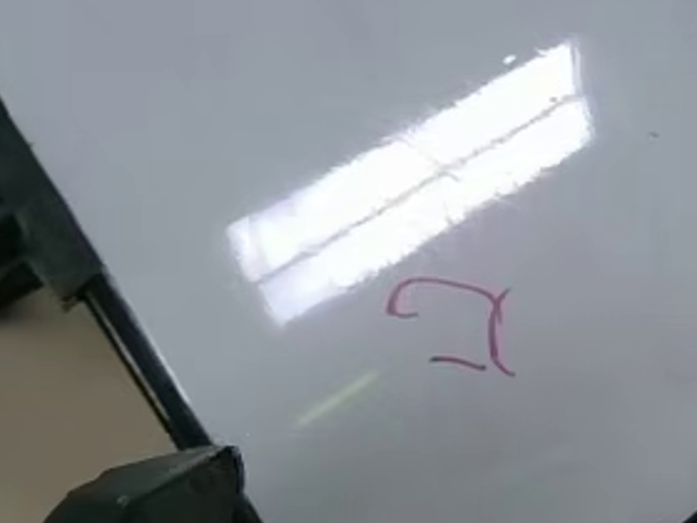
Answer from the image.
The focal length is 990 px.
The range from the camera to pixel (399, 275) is 7.2 inches.
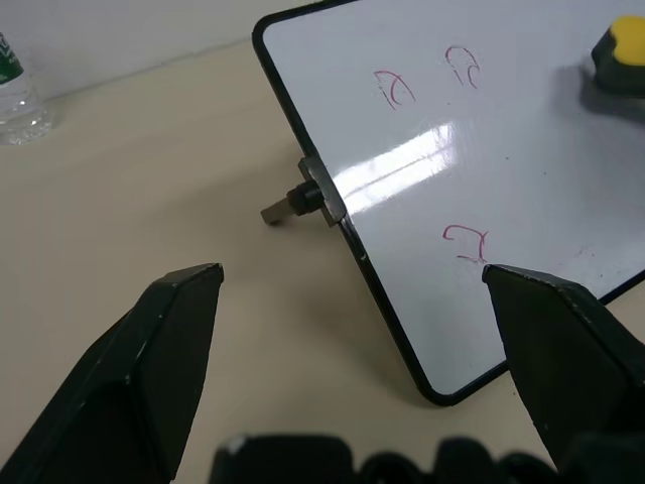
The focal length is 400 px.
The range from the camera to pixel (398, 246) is 7.3 inches.
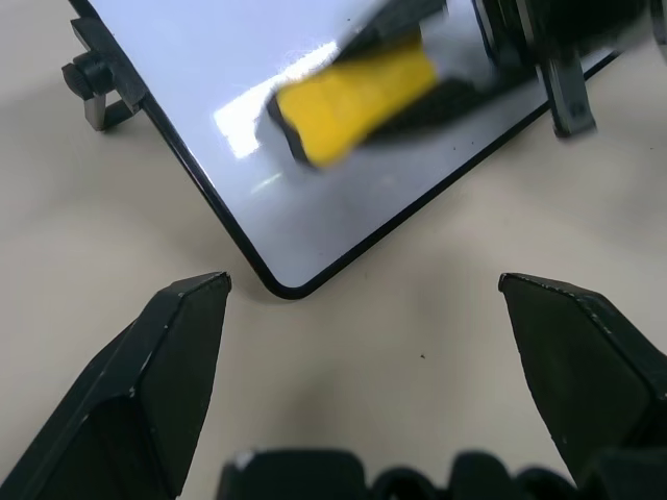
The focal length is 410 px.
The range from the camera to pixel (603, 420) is 2.6 inches.
